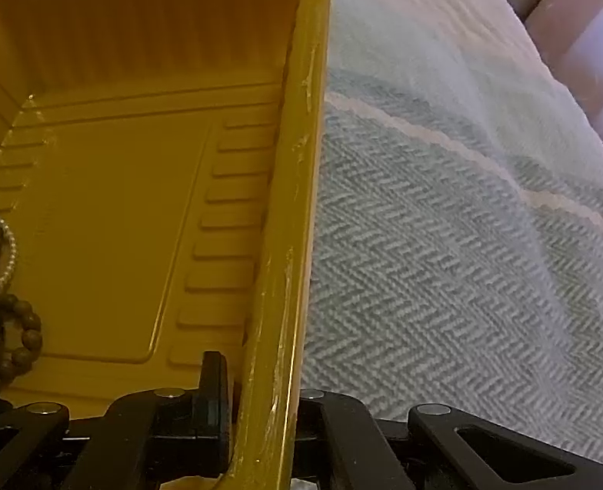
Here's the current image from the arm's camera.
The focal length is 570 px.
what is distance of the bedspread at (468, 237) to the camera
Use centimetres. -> 37.5
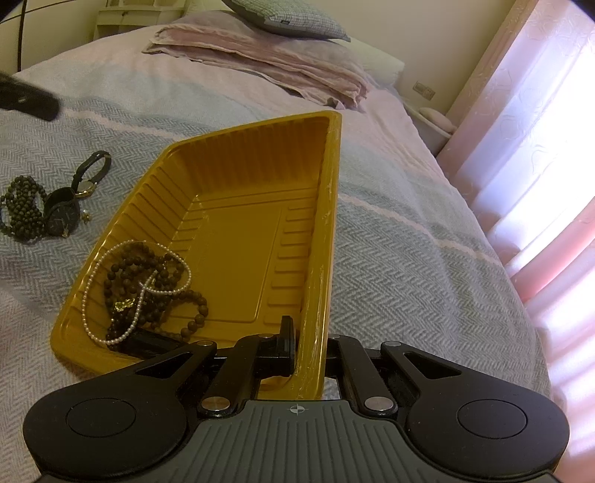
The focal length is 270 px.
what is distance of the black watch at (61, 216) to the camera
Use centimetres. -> 22.0
